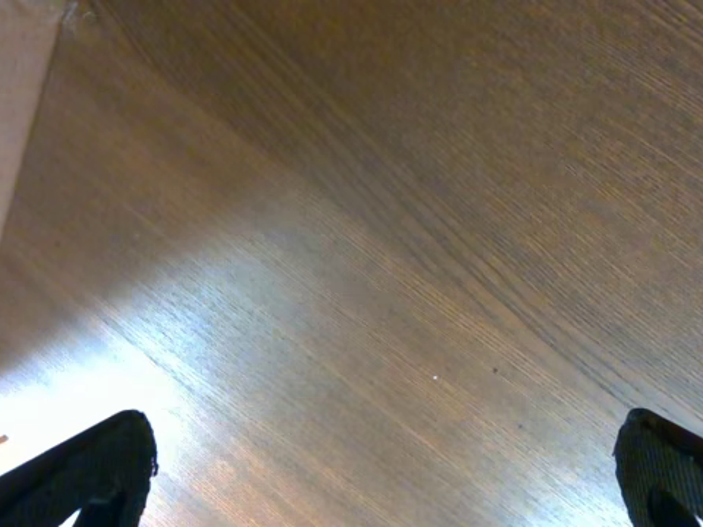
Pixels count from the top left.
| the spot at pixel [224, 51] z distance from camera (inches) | 11.7 |
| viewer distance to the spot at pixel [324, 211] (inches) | 11.8 |
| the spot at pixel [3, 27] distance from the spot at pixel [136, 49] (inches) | 3.2 |
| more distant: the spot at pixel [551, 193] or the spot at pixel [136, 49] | spot at pixel [136, 49] |
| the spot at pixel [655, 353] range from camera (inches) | 9.8 |
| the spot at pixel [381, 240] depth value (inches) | 11.5 |
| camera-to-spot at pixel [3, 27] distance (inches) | 12.6 |
